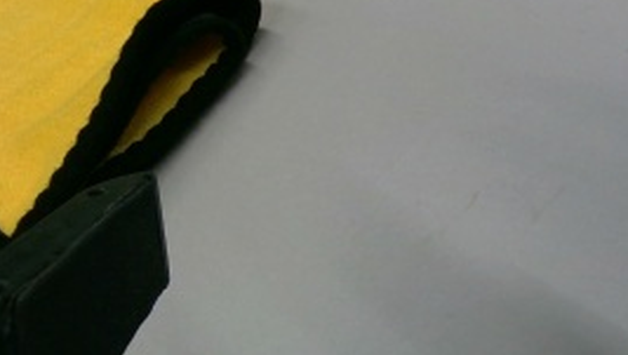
the point at (248, 43) distance from viewpoint	22.6 cm
the point at (292, 203) z-depth	17.3 cm
camera proximity the point at (502, 198) vs the point at (473, 5)	the point at (502, 198)
camera-to-point at (469, 344) distance	12.9 cm
Euclidean the point at (577, 179)–the point at (473, 5)	9.3 cm
distance between the point at (292, 203) and the point at (248, 43)	8.8 cm
the point at (577, 179) distance to camera	14.5 cm
the point at (309, 222) camera depth	16.7 cm
